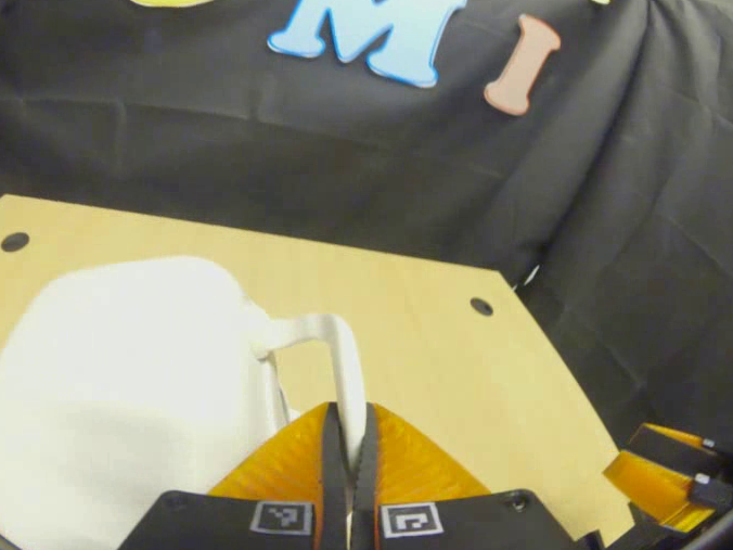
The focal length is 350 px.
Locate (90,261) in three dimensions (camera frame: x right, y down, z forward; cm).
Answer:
(-47.3, -1.9, 45.8)

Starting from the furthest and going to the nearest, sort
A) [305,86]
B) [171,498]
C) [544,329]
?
[544,329] > [305,86] > [171,498]

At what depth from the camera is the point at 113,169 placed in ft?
2.227

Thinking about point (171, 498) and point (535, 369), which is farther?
point (535, 369)

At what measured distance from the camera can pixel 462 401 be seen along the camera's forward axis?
1.619ft

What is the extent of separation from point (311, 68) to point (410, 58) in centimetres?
22.9

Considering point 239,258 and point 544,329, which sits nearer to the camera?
point 239,258

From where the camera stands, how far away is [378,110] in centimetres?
72.5

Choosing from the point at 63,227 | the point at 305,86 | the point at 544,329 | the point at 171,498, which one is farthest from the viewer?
the point at 544,329

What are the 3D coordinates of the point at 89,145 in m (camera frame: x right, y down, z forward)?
(-0.720, -0.373, 0.626)

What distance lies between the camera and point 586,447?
1.479 feet

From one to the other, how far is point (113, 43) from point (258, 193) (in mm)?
623

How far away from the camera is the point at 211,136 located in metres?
0.689

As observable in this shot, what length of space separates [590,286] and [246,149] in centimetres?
96.2

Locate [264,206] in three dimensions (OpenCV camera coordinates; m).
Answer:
(-0.255, -0.192, 0.821)

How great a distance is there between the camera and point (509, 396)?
528mm

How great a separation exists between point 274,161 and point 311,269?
0.328 metres

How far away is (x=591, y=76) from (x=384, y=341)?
38.24 inches

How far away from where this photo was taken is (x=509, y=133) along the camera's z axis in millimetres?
805

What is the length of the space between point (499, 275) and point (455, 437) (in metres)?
0.591

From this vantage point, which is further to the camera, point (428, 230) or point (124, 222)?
point (428, 230)

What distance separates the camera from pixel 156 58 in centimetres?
54.4

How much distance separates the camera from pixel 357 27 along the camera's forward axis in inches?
23.07
